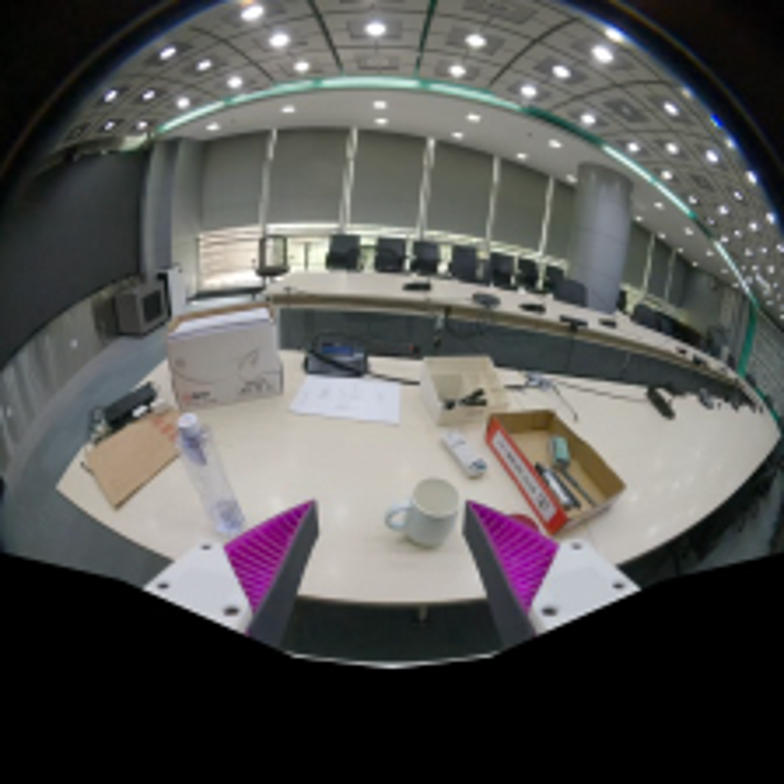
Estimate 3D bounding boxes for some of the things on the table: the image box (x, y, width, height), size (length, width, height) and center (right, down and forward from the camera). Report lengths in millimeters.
- clear plastic bottle: [178, 413, 67, 123], [61, 42, 236], [-273, 150, 393] mm
- white ceramic mug: [385, 480, 73, 66], [114, 82, 102], [48, 207, 484] mm

